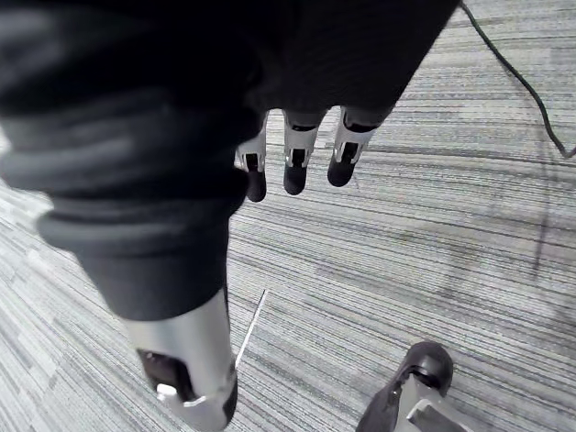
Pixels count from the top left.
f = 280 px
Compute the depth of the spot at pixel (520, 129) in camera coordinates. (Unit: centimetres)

It's roughly 47.0 centimetres from the lens.

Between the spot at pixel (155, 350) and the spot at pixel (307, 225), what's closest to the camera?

The spot at pixel (155, 350) is nearer the lens.

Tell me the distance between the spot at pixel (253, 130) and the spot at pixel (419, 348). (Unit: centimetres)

roughly 43.8 centimetres

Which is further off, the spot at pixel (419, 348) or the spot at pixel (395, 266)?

The spot at pixel (395, 266), I'd say.

